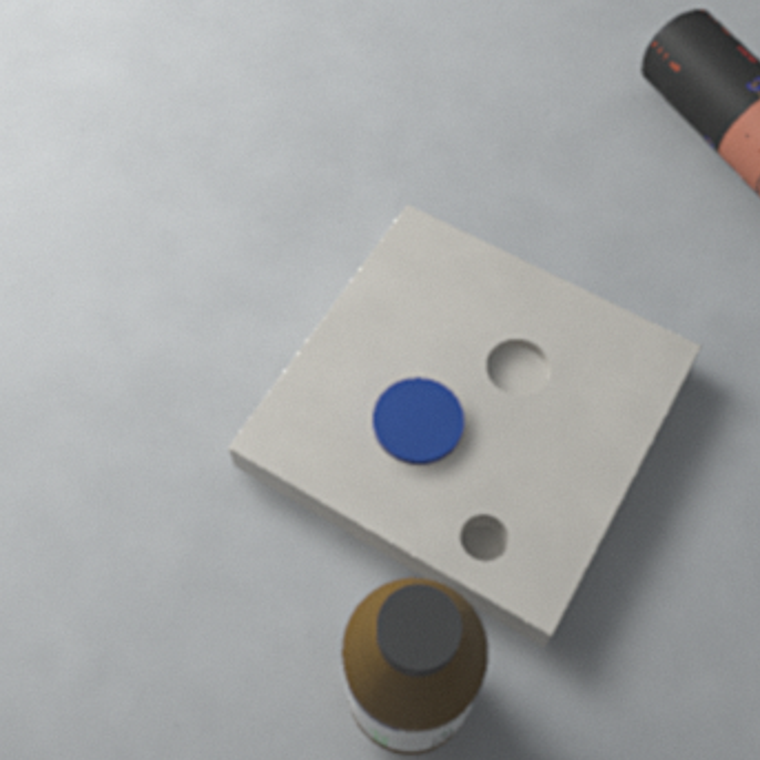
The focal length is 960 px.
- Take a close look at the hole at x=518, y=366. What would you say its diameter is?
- approximately 34 mm
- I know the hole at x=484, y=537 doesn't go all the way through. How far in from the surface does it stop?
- approximately 17 mm
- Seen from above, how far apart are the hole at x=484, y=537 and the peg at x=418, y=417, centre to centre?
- approximately 68 mm
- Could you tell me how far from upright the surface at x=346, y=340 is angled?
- approximately 90 degrees
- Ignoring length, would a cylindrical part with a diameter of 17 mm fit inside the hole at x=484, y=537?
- yep
